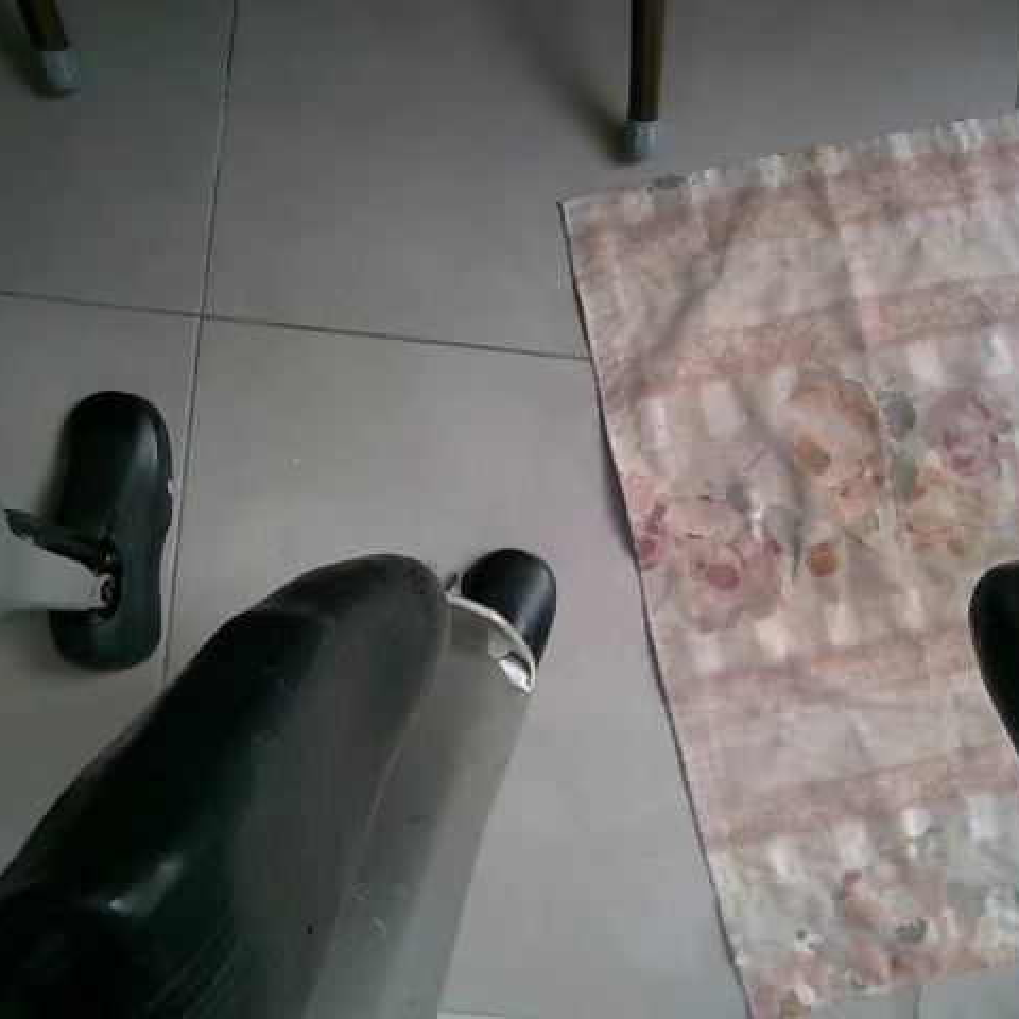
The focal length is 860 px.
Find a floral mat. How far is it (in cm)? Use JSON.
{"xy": [877, 510], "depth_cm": 64.0}
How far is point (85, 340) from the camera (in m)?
0.620
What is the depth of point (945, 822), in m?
0.643
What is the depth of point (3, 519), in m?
0.494
